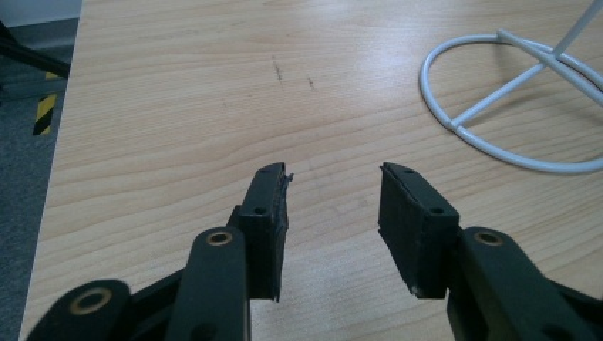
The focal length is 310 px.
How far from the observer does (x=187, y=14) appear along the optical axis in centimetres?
26.9

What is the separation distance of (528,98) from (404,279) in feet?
0.662

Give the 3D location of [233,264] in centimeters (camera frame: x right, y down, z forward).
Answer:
(-1.3, 1.9, 6.2)

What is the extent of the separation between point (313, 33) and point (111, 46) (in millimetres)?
162

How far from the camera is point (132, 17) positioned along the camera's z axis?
0.873 feet

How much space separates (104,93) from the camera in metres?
0.212

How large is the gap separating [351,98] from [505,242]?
15.9 centimetres

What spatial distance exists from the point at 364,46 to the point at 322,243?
0.558 feet

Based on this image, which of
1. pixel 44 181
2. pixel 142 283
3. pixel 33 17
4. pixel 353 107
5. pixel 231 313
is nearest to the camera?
pixel 231 313

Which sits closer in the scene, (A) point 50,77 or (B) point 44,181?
(B) point 44,181

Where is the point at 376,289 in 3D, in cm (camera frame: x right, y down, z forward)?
(3.5, 5.5, 14.1)

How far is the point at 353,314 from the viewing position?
0.134 m

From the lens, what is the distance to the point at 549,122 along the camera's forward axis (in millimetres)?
201

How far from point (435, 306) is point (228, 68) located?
20.0cm

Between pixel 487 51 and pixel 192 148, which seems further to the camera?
pixel 487 51

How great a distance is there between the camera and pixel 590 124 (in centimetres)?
20.1

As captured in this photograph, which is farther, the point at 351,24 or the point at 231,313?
the point at 351,24

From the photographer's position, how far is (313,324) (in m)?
0.132

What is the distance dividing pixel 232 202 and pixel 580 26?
222 millimetres

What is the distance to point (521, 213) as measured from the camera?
163mm

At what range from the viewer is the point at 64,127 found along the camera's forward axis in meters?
0.194

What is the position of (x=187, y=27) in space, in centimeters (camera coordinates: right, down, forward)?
(-9.5, -12.0, 25.8)

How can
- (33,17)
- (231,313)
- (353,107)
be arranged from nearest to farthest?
1. (231,313)
2. (353,107)
3. (33,17)
